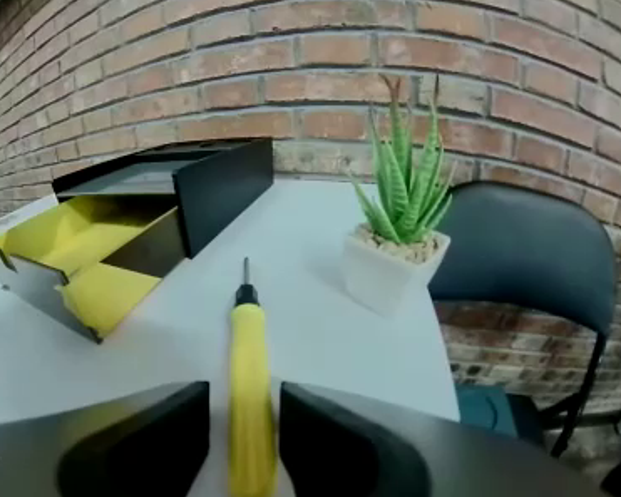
the yellow handle distance to camera ... 97 mm
the point at (x=335, y=156) depth ... 418 mm
the point at (x=278, y=84) observed depth ... 372 mm
Distance (the point at (x=278, y=236), the container at pixel (x=71, y=246)) ... 236 mm
